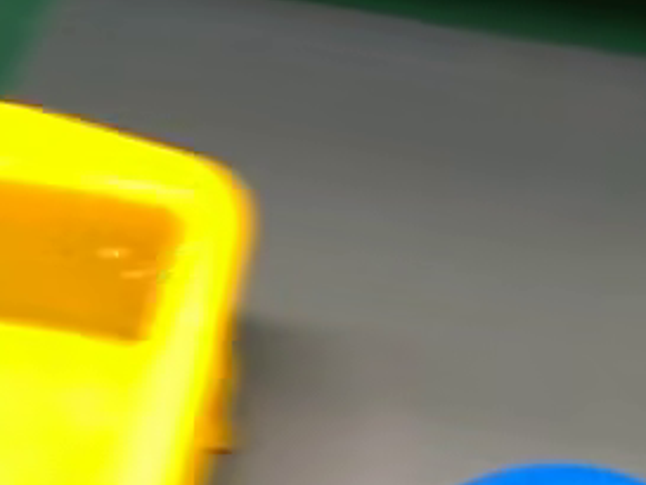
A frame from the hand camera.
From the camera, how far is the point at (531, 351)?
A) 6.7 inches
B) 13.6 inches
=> A)
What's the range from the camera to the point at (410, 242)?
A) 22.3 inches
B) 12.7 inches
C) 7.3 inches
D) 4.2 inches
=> C)
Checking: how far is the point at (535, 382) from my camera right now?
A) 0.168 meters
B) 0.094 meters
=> A)
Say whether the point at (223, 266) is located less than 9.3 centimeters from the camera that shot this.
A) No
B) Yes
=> A)
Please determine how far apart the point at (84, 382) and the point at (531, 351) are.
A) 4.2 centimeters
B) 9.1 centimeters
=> B)
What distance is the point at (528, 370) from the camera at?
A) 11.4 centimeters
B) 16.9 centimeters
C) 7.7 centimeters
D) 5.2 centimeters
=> B)
